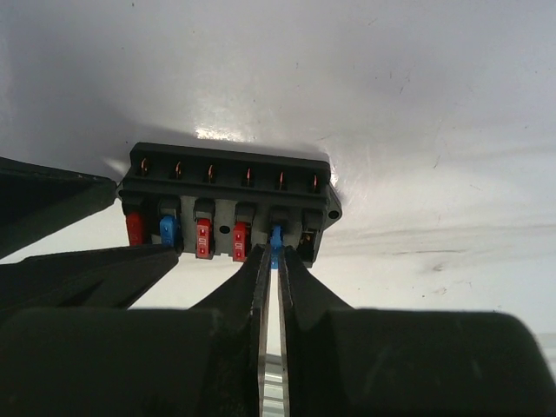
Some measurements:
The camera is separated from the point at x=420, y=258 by 0.209 m.
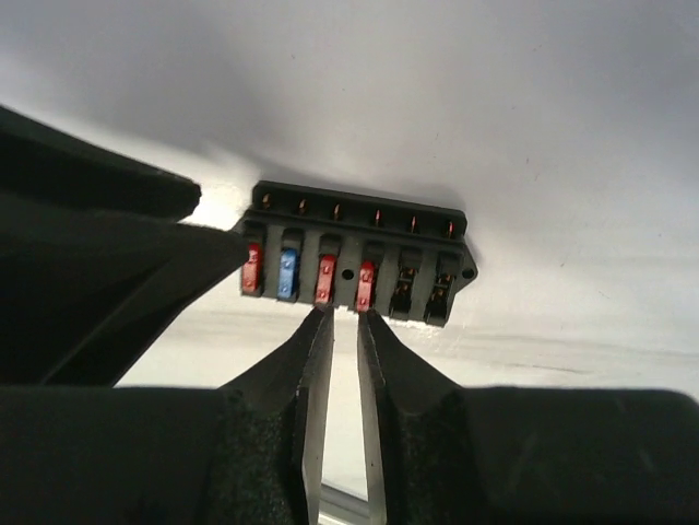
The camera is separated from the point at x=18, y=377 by 0.101 m.
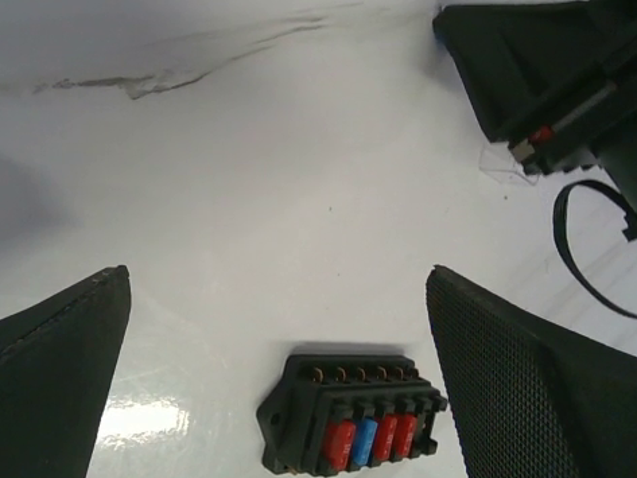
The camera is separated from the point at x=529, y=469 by 0.094 m.
